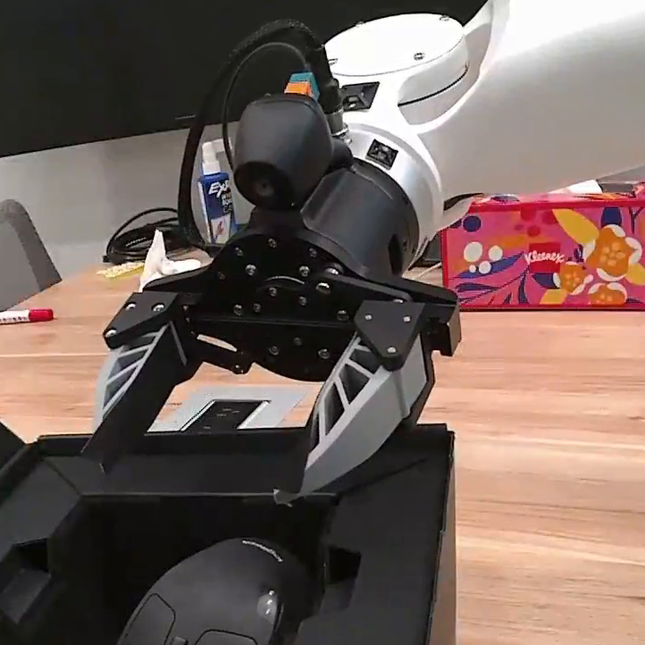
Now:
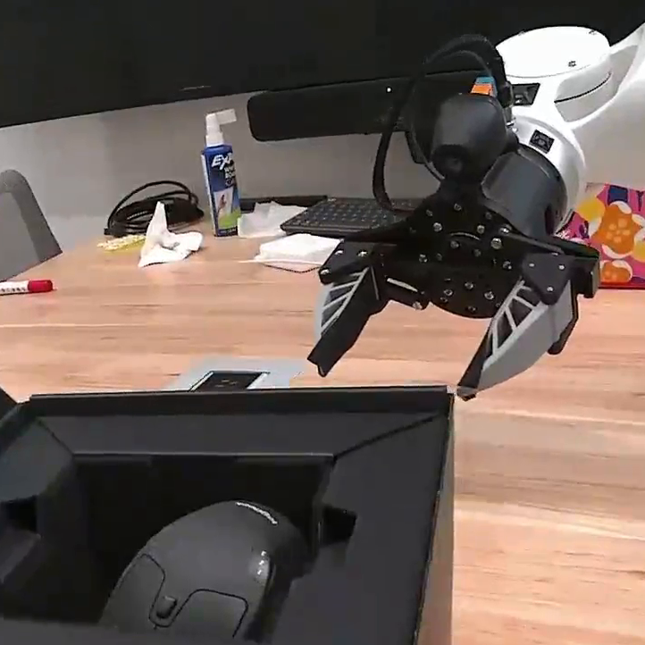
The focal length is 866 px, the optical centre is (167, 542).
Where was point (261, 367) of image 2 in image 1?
[262, 395]
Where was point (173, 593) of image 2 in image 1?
[184, 634]
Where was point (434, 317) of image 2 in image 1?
hidden
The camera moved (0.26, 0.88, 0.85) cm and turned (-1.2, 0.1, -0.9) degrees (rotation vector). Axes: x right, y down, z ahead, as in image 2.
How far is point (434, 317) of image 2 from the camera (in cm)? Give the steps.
Same point in image 1: hidden, so can't triangulate
Depth by eye ≈ 89.1 cm
